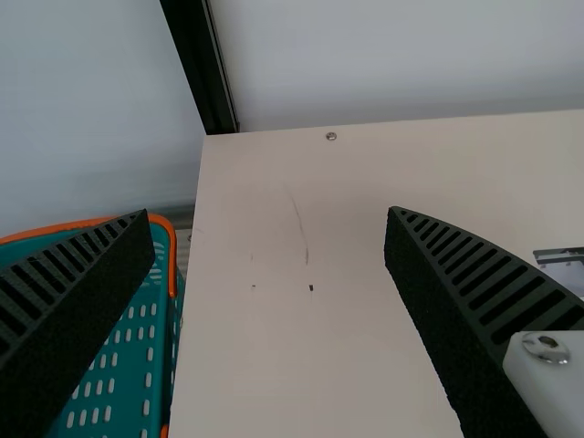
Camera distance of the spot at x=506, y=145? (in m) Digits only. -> 0.442
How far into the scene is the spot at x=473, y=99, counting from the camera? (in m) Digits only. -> 0.514
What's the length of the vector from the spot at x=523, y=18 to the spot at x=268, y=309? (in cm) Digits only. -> 44.8
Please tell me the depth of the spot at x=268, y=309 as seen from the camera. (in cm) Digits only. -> 34.7
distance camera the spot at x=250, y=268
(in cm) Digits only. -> 37.1
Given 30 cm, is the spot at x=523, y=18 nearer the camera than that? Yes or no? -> no
